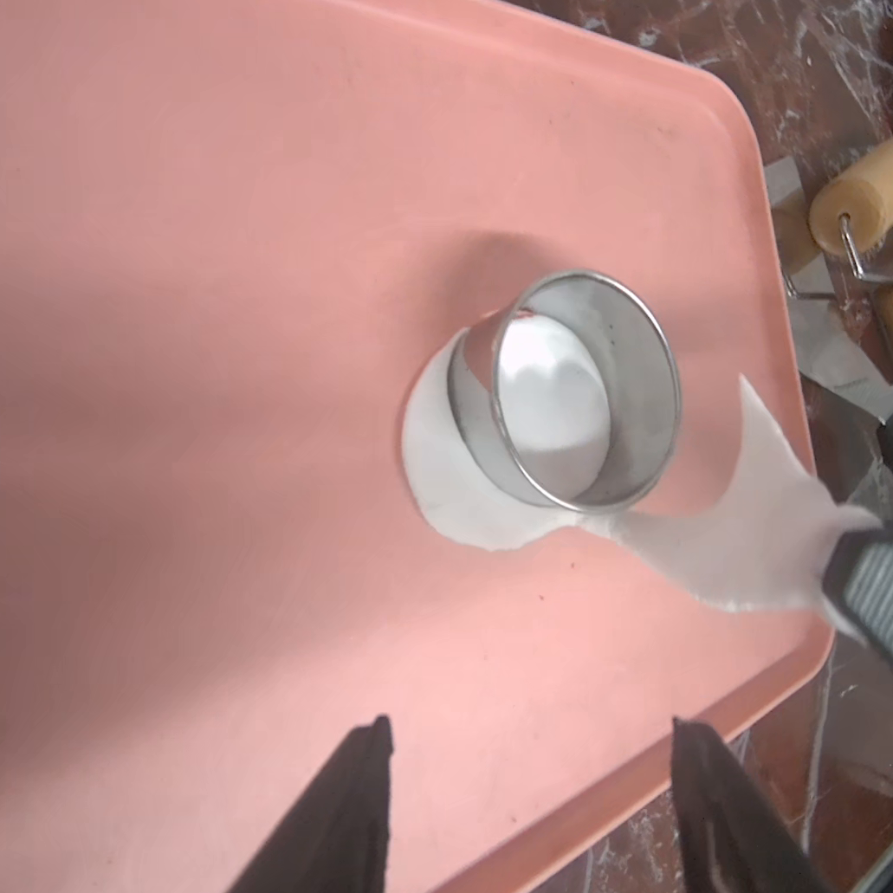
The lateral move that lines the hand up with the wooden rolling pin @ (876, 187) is 183 mm to the right.
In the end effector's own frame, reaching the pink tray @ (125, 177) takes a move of 99 mm to the left, 74 mm up and 92 mm forward.
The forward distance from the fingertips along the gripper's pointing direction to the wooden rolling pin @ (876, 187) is 263 mm.
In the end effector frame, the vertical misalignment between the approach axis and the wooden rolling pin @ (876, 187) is 54 mm up.
